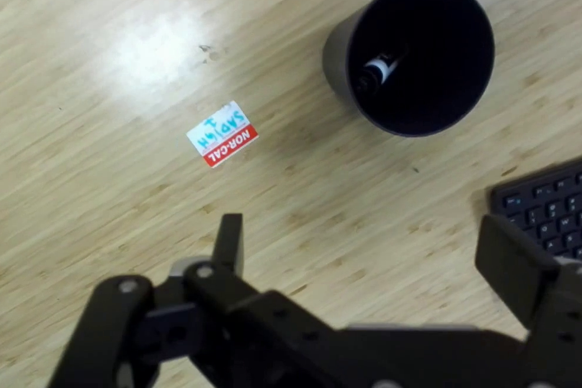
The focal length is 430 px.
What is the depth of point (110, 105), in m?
0.350
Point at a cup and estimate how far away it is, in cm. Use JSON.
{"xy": [438, 72], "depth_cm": 29.7}
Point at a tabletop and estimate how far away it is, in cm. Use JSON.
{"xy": [52, 211], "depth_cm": 37.1}
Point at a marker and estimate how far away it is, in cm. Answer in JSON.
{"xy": [378, 71], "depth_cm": 27.8}
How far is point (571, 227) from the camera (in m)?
0.422
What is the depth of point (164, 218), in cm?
38.5
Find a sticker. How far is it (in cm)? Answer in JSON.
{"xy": [222, 133], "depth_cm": 36.8}
